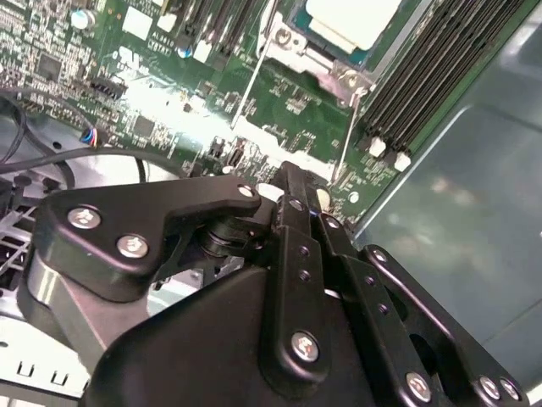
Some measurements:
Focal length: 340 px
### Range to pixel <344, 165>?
approximately 22.9 centimeters

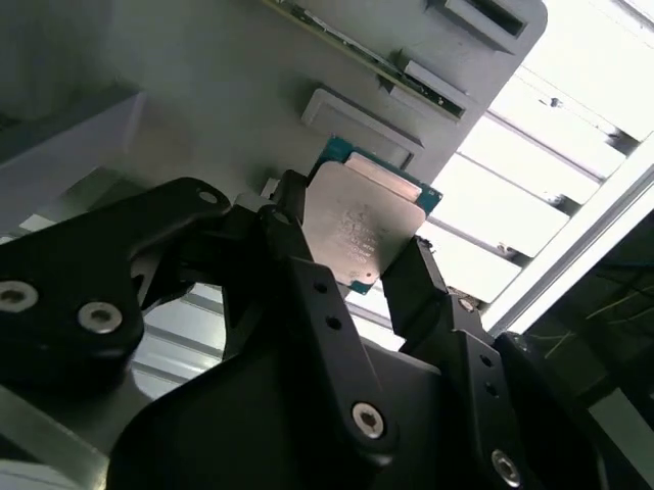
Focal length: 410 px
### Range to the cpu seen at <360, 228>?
approximately 14.4 centimeters

